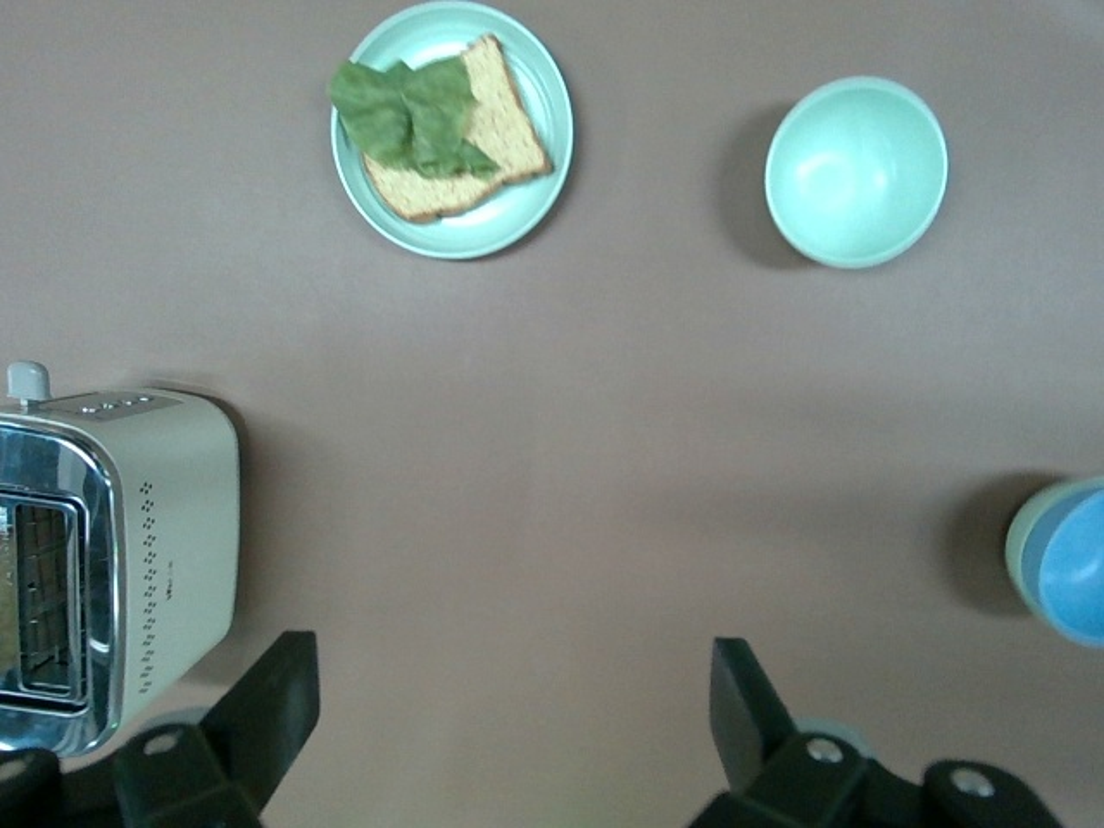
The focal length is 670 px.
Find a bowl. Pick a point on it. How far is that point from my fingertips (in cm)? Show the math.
Where the fingertips would meet: at (515, 674), depth: about 16.4 cm
Bowl: at (856, 159), depth: about 54.1 cm
Forward = object depth - fingertip depth = 54.1 - 16.4 = 37.7 cm
Right of the fingertips: about 25.4 cm
Down from the fingertips: about -27.6 cm
Total distance = sqrt(forward^2 + right^2 + down^2) = sqrt(37.7^2 + 25.4^2 + (-27.6)^2) = 53.2 cm
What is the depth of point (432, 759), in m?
0.663
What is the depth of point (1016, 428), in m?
0.576
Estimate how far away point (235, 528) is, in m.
0.609
